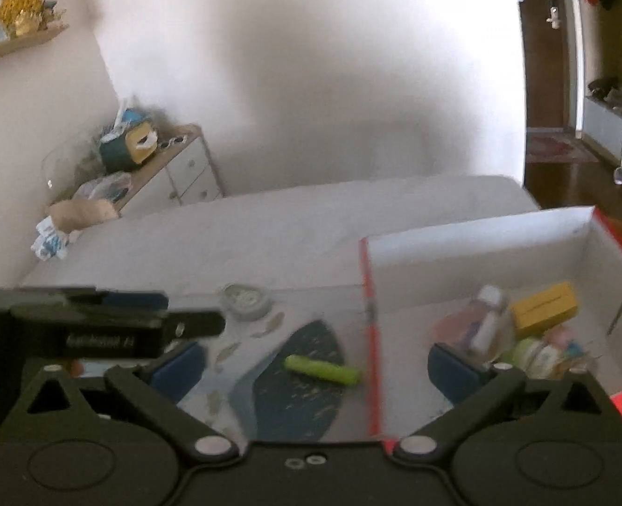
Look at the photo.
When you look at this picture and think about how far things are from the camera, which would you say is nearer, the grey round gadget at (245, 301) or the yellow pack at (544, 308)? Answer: yellow pack
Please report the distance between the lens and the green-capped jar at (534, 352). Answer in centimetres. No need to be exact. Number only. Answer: 24
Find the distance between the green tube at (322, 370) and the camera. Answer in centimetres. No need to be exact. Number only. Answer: 34
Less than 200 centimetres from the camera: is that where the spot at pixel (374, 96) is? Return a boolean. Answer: True
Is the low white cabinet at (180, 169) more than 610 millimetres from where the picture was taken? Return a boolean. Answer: True
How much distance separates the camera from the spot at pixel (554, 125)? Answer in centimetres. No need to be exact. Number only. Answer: 212
